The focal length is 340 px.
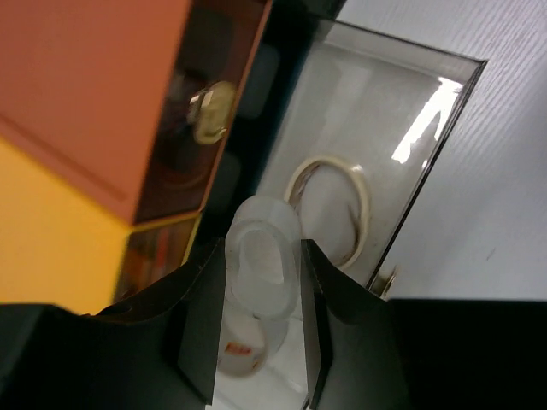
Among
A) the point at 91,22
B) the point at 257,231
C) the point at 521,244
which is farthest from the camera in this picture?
the point at 521,244

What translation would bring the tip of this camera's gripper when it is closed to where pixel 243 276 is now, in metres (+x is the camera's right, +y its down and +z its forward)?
(-0.010, 0.016, 0.012)

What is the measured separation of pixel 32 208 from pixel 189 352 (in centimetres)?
23.6

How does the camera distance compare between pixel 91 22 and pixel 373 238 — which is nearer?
pixel 91 22

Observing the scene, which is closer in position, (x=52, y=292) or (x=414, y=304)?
(x=414, y=304)

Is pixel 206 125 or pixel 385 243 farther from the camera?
pixel 385 243

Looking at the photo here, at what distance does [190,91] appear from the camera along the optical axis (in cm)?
19.5

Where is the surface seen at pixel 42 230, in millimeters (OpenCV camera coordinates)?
(-176, 15, 249)

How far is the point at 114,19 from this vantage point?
189 mm

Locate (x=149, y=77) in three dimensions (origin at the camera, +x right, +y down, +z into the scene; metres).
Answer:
(-0.070, -0.073, 0.184)

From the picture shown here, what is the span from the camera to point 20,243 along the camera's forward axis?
26.5 centimetres

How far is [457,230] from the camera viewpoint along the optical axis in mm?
263

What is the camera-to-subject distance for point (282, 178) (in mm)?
323

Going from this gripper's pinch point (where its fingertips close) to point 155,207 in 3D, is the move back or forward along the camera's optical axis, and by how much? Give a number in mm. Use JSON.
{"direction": "forward", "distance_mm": 67}

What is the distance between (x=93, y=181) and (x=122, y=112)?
0.052 m

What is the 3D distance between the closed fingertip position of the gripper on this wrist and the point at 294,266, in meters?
0.017

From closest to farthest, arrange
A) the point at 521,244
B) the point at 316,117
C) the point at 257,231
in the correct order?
the point at 257,231
the point at 521,244
the point at 316,117

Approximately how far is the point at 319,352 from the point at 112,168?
17.9cm

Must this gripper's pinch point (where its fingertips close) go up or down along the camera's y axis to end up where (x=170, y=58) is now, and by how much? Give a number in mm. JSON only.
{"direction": "up", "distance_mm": 96}

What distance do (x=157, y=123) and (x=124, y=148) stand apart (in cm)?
3.0

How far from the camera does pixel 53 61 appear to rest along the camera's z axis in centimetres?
21.8

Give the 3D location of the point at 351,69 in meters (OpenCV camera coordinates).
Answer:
(0.064, -0.119, 0.281)

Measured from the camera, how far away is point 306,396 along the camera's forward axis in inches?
13.54

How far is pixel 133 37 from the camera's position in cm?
18.5

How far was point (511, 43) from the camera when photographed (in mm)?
232

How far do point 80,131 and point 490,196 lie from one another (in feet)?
0.963

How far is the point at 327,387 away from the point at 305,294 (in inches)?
1.71
